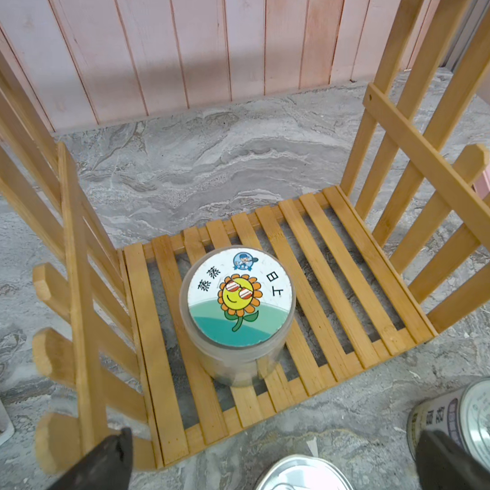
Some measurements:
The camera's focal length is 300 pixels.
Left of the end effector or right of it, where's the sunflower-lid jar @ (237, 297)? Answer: left
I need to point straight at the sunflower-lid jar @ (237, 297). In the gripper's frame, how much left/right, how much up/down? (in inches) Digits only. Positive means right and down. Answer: -1.0, 0.9
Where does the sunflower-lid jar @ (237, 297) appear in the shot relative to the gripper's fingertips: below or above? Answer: above
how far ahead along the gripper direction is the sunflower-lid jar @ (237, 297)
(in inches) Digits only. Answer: 4.7
